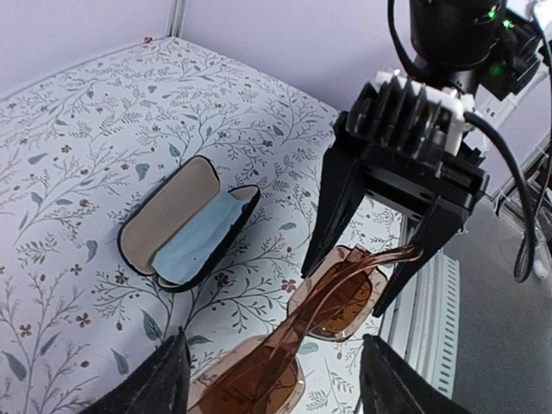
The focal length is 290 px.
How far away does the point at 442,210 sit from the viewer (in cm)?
13.8

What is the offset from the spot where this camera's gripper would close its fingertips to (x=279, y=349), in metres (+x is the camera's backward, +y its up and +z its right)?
(-0.032, -0.017, 0.003)

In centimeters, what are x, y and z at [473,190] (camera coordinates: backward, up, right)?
(-13.8, 0.7, 11.2)

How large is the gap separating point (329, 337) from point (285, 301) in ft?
0.511

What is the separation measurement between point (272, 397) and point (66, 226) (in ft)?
0.933

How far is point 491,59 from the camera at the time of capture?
160mm

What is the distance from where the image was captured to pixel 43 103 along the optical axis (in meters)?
0.383

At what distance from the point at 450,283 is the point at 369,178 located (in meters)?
0.323

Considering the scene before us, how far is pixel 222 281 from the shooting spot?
0.294 metres

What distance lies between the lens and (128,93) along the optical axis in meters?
0.465

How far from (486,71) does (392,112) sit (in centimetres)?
16.9

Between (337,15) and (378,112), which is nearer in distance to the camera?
(378,112)

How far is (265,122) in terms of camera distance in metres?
0.522

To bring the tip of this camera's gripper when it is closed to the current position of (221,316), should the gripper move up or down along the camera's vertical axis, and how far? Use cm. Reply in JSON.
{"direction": "down", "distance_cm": 5.9}

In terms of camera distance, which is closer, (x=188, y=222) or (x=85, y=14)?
(x=188, y=222)

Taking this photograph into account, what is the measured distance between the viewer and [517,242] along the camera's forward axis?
1.815 ft

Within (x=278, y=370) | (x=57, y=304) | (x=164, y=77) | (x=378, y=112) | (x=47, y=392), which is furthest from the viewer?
(x=164, y=77)

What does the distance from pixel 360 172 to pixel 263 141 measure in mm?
318

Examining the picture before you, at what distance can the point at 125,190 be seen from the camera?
12.96 inches

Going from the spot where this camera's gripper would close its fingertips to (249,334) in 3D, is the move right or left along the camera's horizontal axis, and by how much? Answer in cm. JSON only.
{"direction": "left", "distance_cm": 2.3}

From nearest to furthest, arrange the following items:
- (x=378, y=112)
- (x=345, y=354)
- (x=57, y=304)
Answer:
(x=378, y=112) → (x=57, y=304) → (x=345, y=354)

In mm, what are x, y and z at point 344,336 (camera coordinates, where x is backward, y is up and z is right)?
(-150, -75, 40)

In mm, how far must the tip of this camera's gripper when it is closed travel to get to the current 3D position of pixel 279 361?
35

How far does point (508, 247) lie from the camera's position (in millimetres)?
520

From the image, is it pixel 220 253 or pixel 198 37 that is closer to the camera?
pixel 220 253

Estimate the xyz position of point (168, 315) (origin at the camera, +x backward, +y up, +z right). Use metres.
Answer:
(-0.251, -0.106, -0.099)

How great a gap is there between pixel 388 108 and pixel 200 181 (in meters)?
0.276
